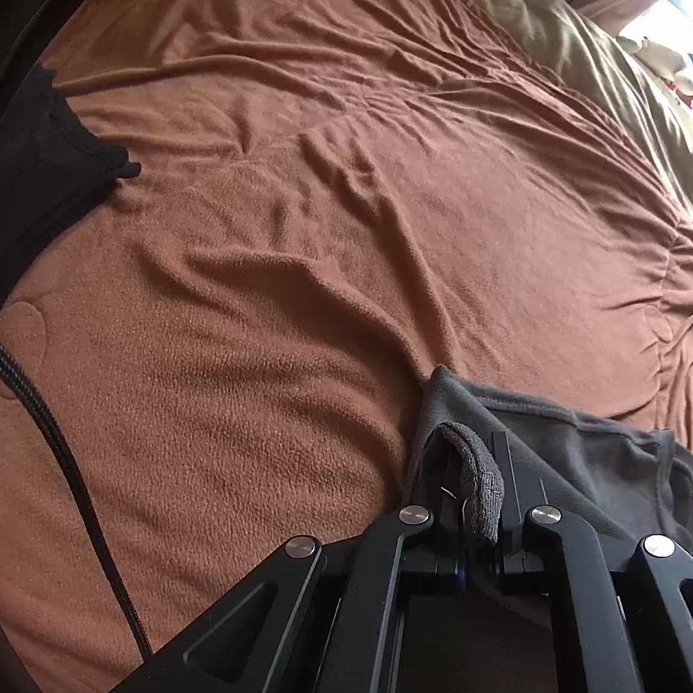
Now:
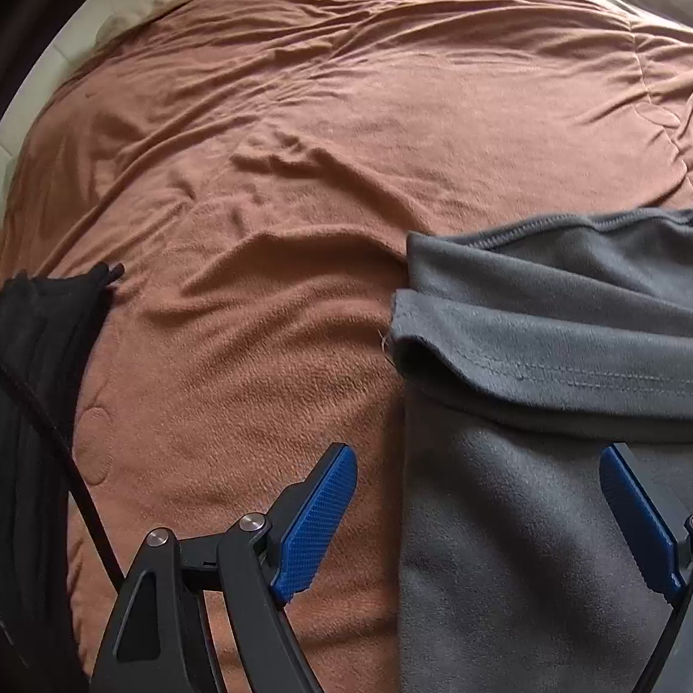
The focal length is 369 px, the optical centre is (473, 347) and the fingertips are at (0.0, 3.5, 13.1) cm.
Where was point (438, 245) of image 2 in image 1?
[458, 390]
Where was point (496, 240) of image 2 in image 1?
[501, 403]
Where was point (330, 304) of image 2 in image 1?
[339, 388]
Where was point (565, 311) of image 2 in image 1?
[530, 495]
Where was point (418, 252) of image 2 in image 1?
[441, 389]
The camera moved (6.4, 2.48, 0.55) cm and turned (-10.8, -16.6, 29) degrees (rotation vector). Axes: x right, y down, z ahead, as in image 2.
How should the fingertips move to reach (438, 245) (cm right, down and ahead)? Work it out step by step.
In image 1: (458, 390)
Lens distortion: small
Without the rotation = (458, 390) rotated by (10.8, 16.6, -29) degrees = (568, 298)
Shift in x = 568 - 438 = 130 px
Pixels from centre = 568 - 473 = 95 px
Depth = (focal length * move right - pixels from centre * move ahead) / shift = (369 * 6.4 - 95 * 0.55) / 130 = (2361.6 - 52.25) / 130 = 2309.35 / 130 = 17.8 cm
Right of the camera ~ -1.8 cm
Down from the camera ~ -5.1 cm
From the fingertips = (right, down, depth) - fingertips = (-1.8, -5.1, 17.8) - (0.0, 3.5, 13.1) = (-1.8, -8.6, 4.7) cm
Would the fingertips close on that exact spot? no
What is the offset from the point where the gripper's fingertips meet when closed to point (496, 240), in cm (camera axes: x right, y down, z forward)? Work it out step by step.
In image 1: (501, 403)
Lens distortion: small
Without the rotation = (501, 403) rotated by (10.8, 16.6, -29) degrees = (617, 287)
Shift in x = 617 - 496 = 121 px
Pixels from centre = 617 - 473 = 144 px
Depth = (focal length * move right - pixels from centre * move ahead) / shift = (369 * 6.4 - 144 * 0.55) / 121 = (2361.6 - 79.2) / 121 = 2282.4 / 121 = 18.9 cm
Right of the camera ~ 1.2 cm
Down from the camera ~ -5.6 cm
From the fingertips = (right, down, depth) - fingertips = (1.2, -5.6, 18.9) - (0.0, 3.5, 13.1) = (1.2, -9.1, 5.8) cm
Would the fingertips close on that exact spot? no
